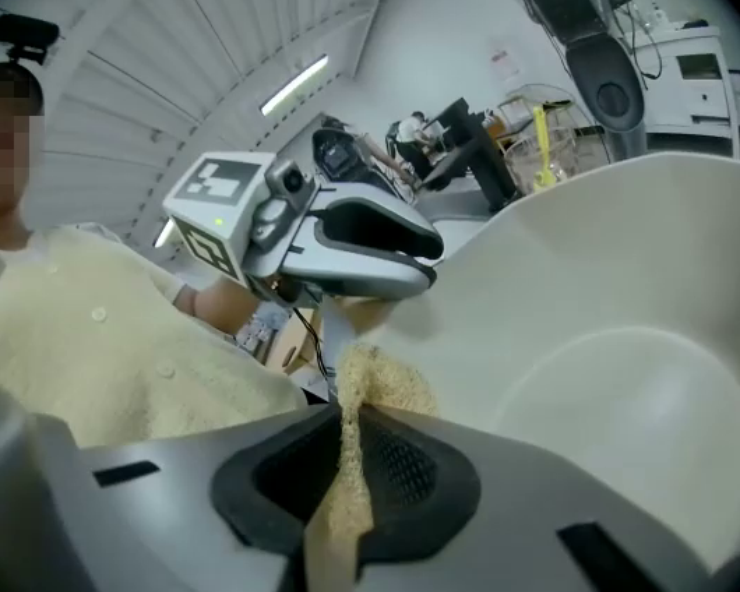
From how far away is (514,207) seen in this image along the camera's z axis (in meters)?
0.129

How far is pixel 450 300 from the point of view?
6.18 inches

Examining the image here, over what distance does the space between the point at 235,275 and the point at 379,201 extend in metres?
0.124

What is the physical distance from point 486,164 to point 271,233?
0.324 metres

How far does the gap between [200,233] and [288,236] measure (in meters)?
0.061

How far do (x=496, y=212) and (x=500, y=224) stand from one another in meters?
0.242

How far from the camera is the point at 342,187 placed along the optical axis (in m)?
0.160

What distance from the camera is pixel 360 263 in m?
0.132

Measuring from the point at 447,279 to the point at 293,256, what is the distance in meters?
0.111

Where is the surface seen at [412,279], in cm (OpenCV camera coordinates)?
(2.6, -1.0, 13.0)

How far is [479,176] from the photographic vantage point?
0.295 metres

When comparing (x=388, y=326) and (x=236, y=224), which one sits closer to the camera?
(x=236, y=224)

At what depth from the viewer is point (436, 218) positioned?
51.8cm

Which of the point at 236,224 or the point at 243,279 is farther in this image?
the point at 243,279

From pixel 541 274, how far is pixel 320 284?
0.165 metres

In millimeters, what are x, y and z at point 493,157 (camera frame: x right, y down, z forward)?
(192, -213, 270)

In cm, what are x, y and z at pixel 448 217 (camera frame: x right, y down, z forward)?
(18.6, -18.5, 47.0)

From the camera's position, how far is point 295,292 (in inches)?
6.86

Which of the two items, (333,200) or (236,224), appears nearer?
(236,224)

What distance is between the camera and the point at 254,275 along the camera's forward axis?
0.132 meters

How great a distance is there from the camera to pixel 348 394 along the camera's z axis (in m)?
0.099
